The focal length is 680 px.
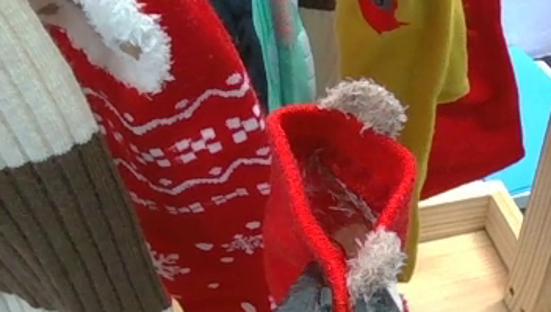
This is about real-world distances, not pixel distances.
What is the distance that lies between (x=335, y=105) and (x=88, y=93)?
0.230 feet

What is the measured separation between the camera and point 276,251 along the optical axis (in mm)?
152

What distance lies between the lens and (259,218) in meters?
0.220

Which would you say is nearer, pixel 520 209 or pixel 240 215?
pixel 240 215

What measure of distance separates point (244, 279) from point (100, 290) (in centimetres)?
5.2

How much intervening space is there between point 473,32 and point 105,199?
22.8 cm

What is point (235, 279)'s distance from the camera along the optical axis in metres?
0.242

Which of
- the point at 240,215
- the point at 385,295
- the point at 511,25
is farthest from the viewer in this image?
the point at 511,25

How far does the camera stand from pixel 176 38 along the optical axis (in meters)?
0.172

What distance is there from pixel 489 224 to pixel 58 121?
0.499 m

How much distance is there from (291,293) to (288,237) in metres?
0.020

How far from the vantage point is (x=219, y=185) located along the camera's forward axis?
20.9cm

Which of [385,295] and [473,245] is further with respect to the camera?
[473,245]

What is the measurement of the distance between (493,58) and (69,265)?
251mm

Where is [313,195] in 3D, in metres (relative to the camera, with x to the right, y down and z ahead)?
(0.009, 0.009, 0.160)

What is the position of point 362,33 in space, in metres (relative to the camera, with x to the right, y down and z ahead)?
(0.036, -0.049, 0.276)

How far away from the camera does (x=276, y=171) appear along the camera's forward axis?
0.473 ft

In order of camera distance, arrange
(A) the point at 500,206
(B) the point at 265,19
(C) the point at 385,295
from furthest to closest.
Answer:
(A) the point at 500,206 > (B) the point at 265,19 > (C) the point at 385,295

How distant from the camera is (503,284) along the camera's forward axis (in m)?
0.563

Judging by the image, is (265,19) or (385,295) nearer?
(385,295)

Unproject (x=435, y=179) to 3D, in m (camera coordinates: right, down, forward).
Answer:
(0.099, 0.015, 0.406)

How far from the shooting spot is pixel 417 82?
29.2 centimetres

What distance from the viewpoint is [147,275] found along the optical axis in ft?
0.694
